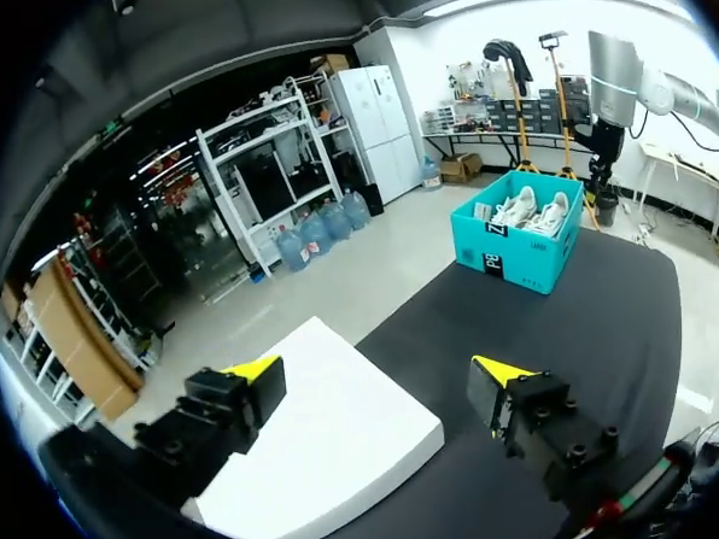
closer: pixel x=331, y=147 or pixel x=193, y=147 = Pixel x=193, y=147
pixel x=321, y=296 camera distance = 7.0 feet
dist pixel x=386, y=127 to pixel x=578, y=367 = 10.7 feet
